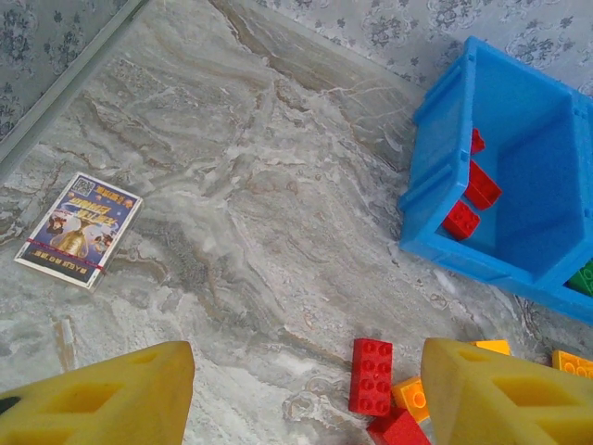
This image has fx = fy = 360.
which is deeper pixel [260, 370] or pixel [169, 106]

Pixel [169, 106].

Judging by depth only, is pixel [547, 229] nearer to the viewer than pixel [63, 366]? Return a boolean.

False

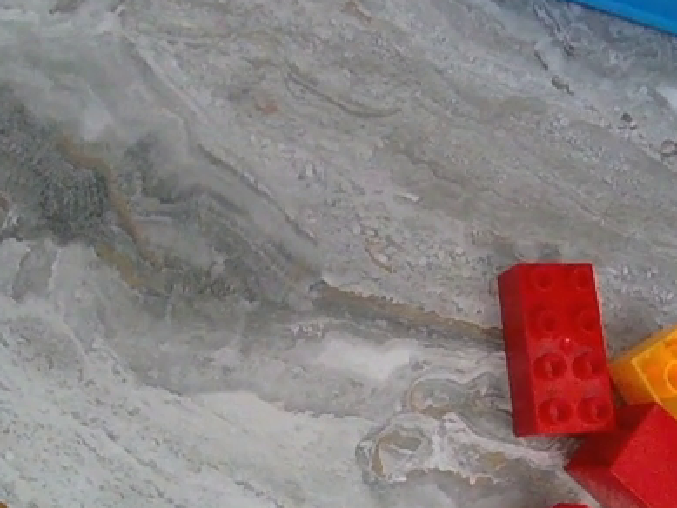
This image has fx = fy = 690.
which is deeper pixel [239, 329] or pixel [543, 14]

Pixel [543, 14].

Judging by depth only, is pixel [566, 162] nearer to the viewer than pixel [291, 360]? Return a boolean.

False

